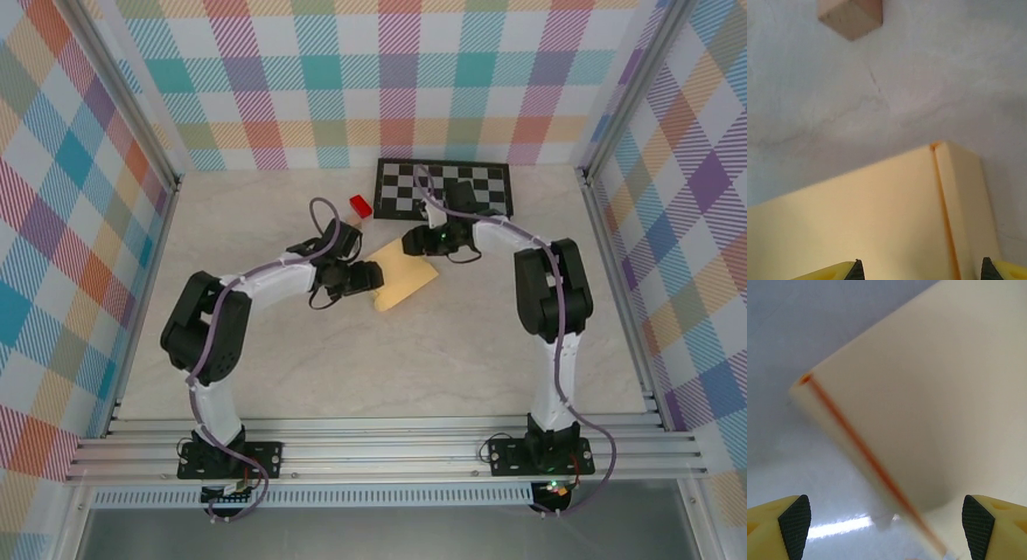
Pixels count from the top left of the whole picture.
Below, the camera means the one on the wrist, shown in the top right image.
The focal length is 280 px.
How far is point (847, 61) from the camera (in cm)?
19.9
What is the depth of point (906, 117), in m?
0.166
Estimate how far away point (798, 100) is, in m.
0.226
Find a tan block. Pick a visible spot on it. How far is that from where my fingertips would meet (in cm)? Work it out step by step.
Where the fingertips would meet: pixel (922, 276), depth ≈ 9.3 cm
Tan block: pixel (850, 14), depth ≈ 17.1 cm
Ahead = object depth - fingertip depth = 17.1 - 9.3 = 7.8 cm
Right of the fingertips ≈ -4.3 cm
Down from the fingertips ≈ -13.2 cm
Straight-line distance = √(ahead² + right² + down²) = √(7.8² + (-4.3)² + (-13.2)²) = 15.9 cm
